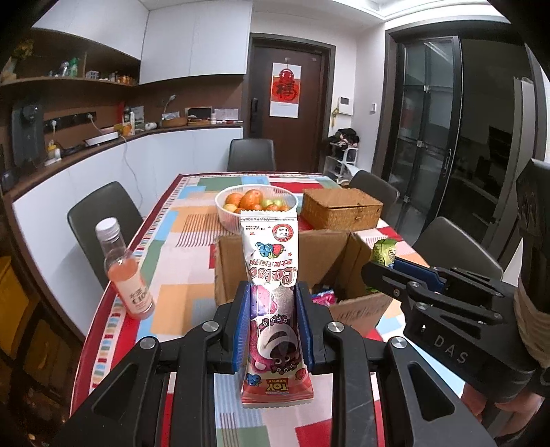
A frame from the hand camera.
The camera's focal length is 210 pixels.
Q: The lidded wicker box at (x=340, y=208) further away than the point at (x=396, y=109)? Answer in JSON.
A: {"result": false}
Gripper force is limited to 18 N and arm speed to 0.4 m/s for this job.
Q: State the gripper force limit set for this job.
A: The gripper force limit is 18 N.
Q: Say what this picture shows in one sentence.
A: A robotic gripper holds a brightly printed packet in front of an open cardboard box on a dining table in a home.
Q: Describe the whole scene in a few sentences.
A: A black gripper holds a tall, colourful printed packet upright over a dining table with a multicoloured cloth. On the table are an open cardboard box, a bowl of fruit, a brown woven box and a clear bottle of pinkish contents. Dark chairs stand around the table, with a dark door, a long counter and white cabinets behind.
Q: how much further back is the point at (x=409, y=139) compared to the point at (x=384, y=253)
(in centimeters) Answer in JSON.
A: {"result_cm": 127.1}
